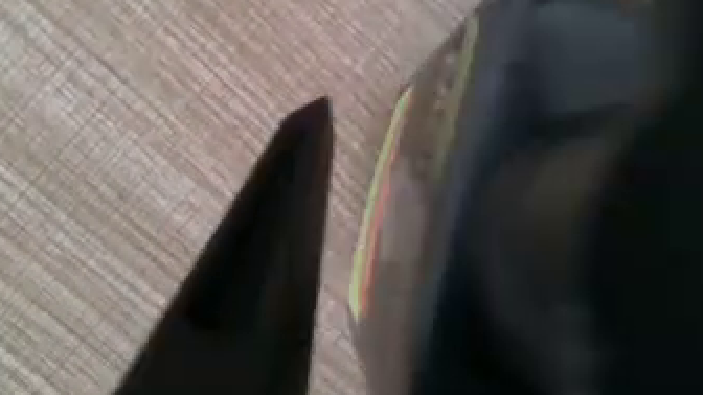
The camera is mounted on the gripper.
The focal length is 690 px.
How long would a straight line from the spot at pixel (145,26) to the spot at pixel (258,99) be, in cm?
Around 3.1 centimeters.

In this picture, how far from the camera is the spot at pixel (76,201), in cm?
Around 16.7 centimeters.

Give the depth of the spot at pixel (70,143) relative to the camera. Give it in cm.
Around 16.5 centimeters.

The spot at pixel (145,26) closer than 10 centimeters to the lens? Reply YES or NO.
NO.

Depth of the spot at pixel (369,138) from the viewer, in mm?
Around 165 millimeters.

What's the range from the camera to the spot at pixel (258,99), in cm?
Around 16.4 centimeters.

